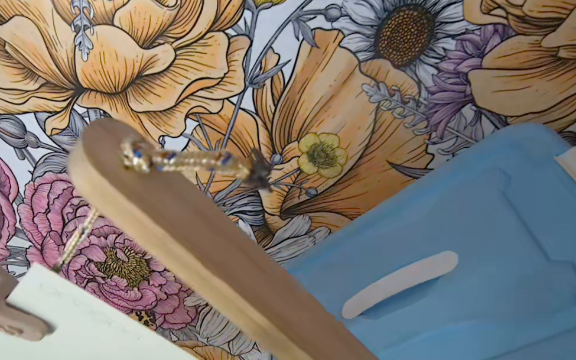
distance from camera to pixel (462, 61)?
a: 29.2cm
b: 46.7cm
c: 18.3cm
b
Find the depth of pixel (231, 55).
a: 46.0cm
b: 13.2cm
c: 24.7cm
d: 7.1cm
a
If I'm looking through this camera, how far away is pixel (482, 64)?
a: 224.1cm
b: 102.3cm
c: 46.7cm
c
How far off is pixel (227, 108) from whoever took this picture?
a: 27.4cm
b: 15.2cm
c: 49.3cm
c
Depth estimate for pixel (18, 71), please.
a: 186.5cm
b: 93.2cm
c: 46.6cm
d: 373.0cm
c
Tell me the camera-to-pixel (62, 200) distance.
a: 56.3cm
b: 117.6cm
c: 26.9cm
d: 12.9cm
a
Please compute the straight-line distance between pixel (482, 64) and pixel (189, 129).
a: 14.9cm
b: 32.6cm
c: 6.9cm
b
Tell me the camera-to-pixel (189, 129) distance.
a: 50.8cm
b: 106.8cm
a
